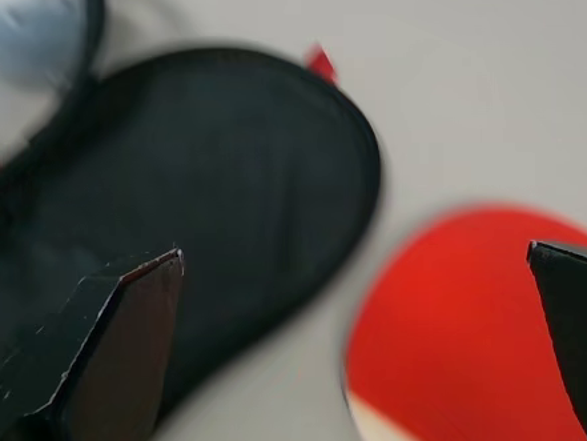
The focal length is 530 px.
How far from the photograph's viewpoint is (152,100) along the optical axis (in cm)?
30.1

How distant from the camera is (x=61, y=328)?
6.8 cm

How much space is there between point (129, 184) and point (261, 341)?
10.6cm

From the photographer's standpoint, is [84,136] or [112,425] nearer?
[112,425]

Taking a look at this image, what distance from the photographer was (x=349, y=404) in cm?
23.0

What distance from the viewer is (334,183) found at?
0.284 metres

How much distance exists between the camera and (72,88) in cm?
27.6

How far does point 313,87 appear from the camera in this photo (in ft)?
1.025

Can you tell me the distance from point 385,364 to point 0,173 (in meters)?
0.207

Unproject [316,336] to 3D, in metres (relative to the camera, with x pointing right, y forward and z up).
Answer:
(0.011, 0.246, -0.054)

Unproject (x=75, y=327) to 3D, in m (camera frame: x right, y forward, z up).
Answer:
(-0.028, 0.068, -0.014)

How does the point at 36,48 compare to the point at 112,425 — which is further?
the point at 36,48

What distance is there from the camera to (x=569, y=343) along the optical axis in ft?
0.294

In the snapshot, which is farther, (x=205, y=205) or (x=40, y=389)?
(x=205, y=205)

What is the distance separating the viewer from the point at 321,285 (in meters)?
0.257

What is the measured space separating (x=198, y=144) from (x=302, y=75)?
0.079m

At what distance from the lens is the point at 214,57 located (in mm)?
319

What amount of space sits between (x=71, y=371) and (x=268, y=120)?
249 millimetres

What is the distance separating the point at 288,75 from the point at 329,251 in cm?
11.7

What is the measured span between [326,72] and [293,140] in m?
0.061

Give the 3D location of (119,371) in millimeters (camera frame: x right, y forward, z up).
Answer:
(-24, 71, -20)
